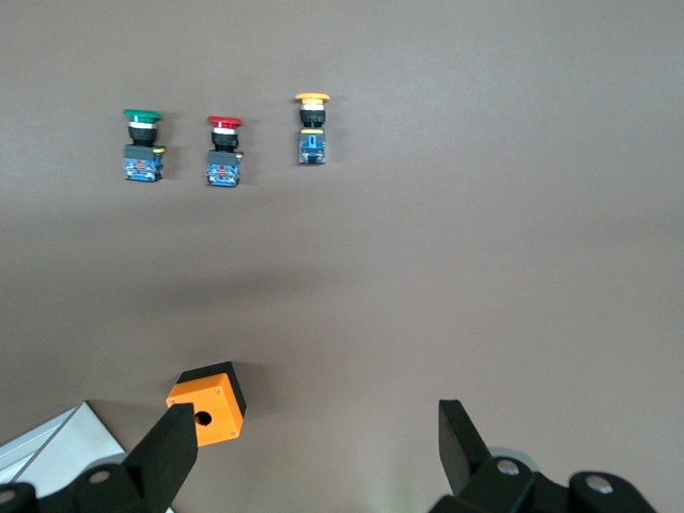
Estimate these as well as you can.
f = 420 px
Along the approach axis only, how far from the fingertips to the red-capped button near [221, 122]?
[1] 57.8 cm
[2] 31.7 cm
2
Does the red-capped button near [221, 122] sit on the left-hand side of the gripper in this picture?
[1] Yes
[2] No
1
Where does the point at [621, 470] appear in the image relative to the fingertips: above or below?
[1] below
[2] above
1
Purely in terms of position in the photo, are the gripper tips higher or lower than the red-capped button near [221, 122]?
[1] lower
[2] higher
1
